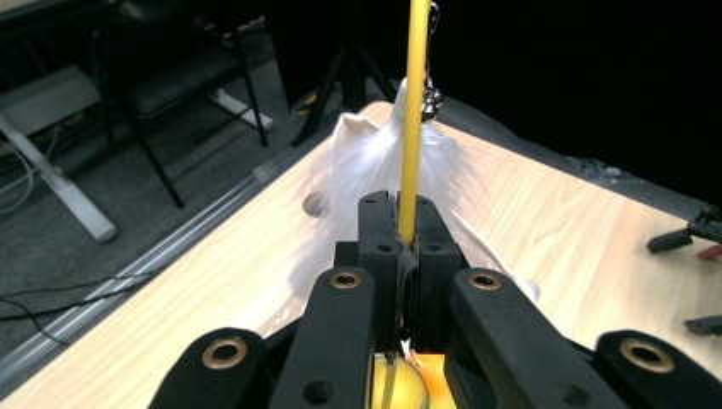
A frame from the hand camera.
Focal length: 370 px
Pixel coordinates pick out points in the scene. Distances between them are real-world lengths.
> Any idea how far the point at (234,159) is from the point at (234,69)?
Somewhere around 0.434 m.
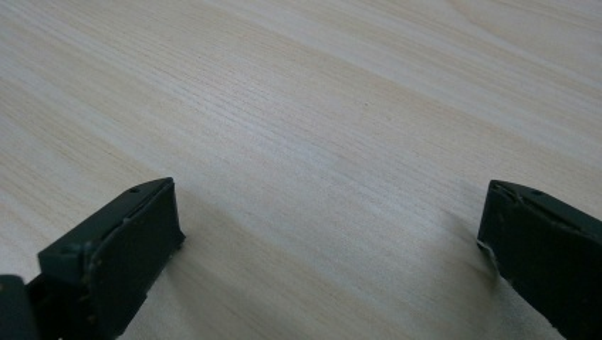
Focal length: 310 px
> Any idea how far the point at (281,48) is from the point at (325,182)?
Somewhere around 0.066 m.
